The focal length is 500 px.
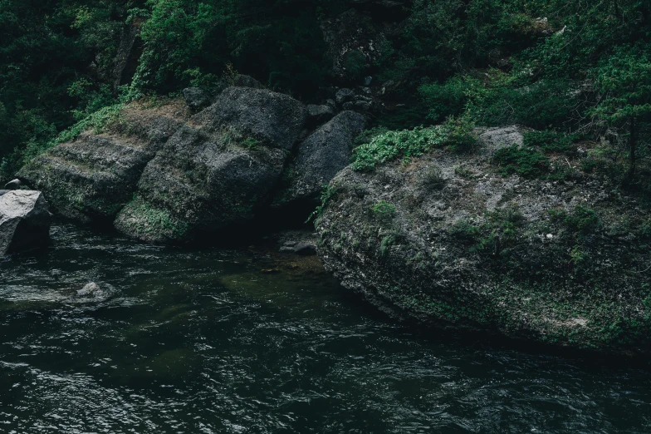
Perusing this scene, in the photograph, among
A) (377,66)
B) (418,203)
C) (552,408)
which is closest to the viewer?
(552,408)

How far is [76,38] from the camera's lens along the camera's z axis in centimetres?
2723

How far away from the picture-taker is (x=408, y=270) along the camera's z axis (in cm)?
1070

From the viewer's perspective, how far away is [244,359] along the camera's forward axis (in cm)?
942

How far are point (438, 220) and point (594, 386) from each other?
14.0 ft

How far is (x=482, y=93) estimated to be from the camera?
15.5m

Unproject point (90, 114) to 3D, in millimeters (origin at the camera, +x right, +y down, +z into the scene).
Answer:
(-10085, -4409, 21703)

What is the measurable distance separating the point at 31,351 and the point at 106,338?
1.33 meters

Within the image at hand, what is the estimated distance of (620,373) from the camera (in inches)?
342

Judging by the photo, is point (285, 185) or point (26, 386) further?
point (285, 185)

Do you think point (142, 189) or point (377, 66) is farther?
point (377, 66)

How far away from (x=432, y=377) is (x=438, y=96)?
9.98 meters

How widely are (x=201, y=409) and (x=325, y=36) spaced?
50.7 feet

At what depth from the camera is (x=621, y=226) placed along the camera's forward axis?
9555 millimetres

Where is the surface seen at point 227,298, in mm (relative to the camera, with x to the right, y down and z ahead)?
(-2337, 1923, 11992)

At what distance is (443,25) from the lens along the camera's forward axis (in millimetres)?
18094

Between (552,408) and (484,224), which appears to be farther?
(484,224)

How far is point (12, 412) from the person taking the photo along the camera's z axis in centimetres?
788

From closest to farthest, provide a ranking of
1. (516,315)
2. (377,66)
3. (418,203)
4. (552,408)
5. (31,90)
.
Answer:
(552,408), (516,315), (418,203), (377,66), (31,90)

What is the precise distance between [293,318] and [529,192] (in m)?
5.75

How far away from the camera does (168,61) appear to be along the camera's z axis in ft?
64.1

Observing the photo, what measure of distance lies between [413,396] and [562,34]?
42.4 ft

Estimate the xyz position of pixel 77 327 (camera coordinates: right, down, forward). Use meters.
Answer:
(-5.18, 2.30, 10.55)
